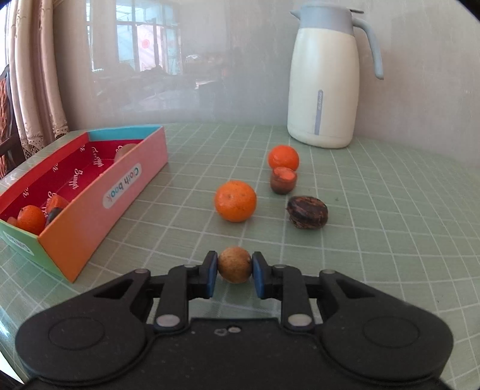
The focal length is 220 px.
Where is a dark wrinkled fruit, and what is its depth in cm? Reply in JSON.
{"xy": [309, 213], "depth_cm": 18.4}
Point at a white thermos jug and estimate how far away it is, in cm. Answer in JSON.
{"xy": [325, 67], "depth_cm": 28.0}
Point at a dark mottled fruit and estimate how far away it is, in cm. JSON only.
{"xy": [52, 213], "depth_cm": 16.9}
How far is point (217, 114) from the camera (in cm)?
49.8
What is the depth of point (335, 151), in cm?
34.3
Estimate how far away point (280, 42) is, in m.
0.368
